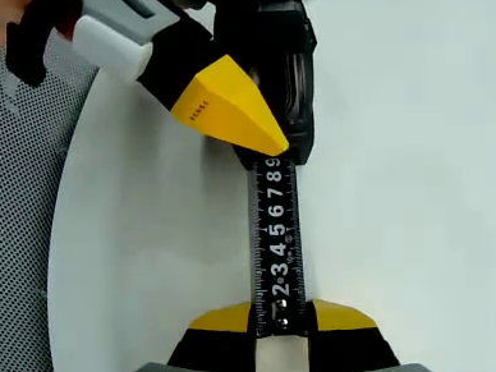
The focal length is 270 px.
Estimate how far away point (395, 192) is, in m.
0.148
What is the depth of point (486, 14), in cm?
24.9
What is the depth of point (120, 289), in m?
0.129
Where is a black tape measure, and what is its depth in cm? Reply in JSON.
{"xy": [279, 294], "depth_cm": 11.3}
